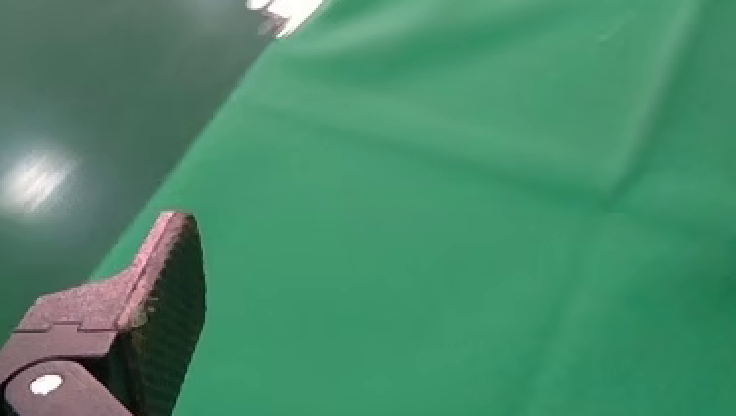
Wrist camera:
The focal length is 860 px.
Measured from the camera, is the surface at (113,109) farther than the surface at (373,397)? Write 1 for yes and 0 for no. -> 1
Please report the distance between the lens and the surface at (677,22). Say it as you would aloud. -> sixty-seven centimetres
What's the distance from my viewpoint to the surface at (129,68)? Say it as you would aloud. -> seventy-two centimetres
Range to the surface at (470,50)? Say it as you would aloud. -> sixty-eight centimetres
